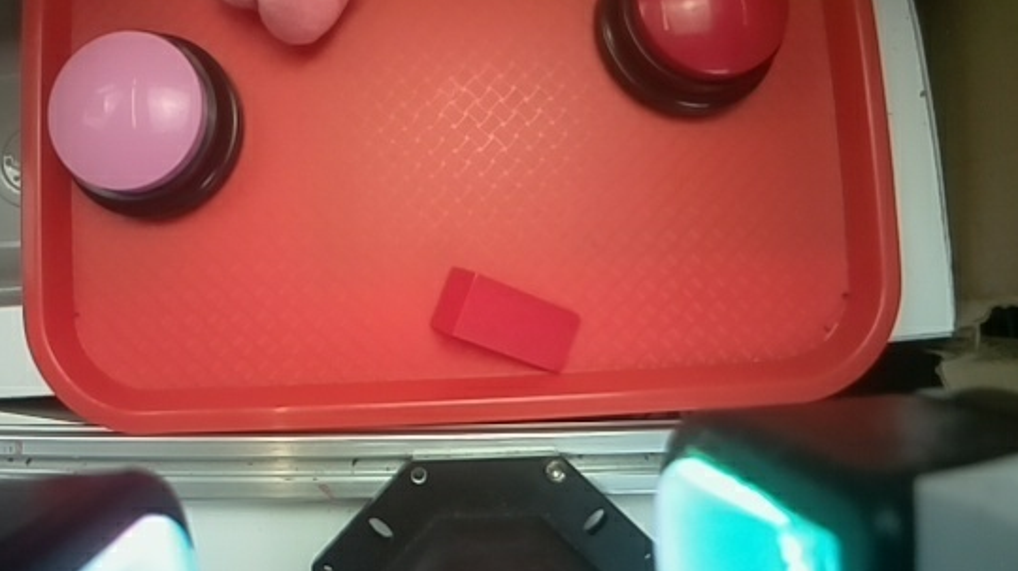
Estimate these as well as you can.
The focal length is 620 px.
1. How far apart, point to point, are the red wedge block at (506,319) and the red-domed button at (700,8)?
About 6 inches.
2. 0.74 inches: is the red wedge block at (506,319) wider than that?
Yes.
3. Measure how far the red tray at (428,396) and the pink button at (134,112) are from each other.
About 7 inches.
